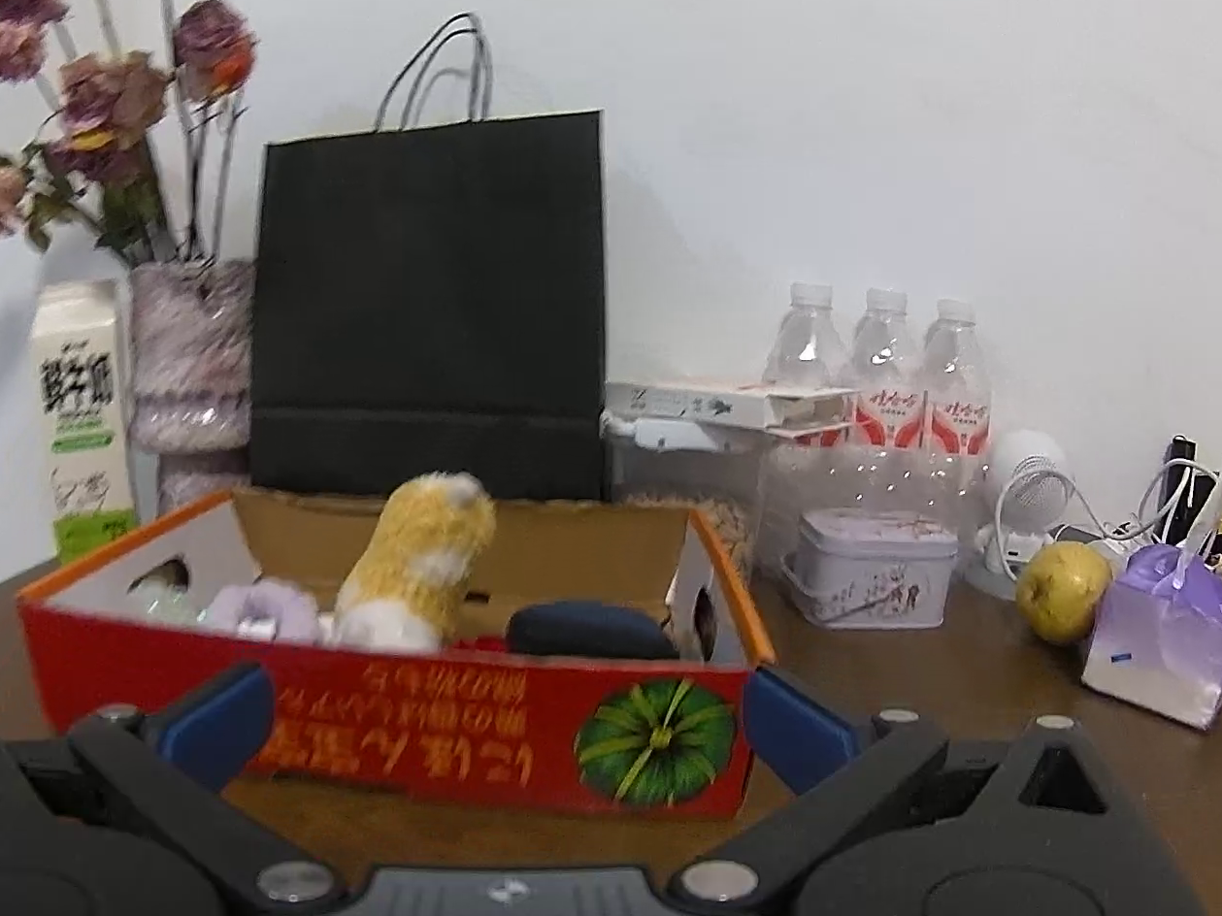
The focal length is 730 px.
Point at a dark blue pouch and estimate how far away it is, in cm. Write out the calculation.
Location: (592, 628)
Edges: (507, 627), (664, 632)
Size in the image = √((664 - 507)² + (632 - 627)²) = 157 px
Physical size ≈ 6.4 cm
Distance from the camera = focal length · physical size / size in the image = 730 · 6.4 / 157 = 29.8 cm
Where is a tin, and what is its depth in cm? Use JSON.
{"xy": [874, 575], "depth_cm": 41.6}
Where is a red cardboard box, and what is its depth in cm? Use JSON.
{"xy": [403, 731], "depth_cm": 25.8}
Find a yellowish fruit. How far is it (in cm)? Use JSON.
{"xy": [1063, 591], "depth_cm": 35.3}
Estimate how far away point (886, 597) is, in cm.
41.8
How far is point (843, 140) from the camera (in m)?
0.474
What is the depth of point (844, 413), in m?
0.477
